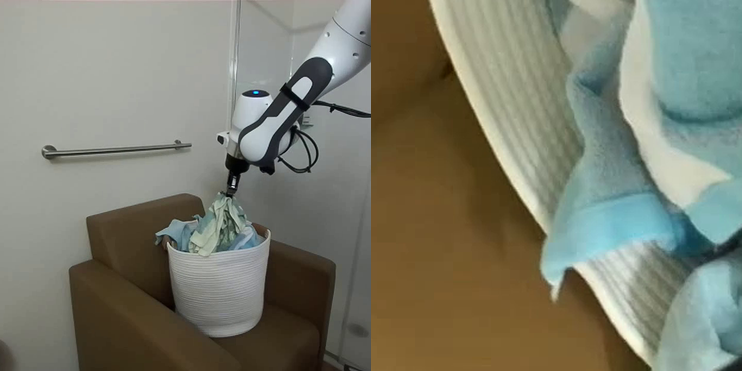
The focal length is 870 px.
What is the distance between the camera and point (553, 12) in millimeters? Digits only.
498
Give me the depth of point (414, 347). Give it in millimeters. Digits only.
521
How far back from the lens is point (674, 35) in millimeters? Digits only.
355
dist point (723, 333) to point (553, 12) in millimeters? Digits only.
199
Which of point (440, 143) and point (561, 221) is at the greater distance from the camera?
point (440, 143)
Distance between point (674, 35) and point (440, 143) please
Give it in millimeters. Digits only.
251
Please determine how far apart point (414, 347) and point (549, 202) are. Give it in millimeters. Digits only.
118
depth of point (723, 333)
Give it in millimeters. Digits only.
445
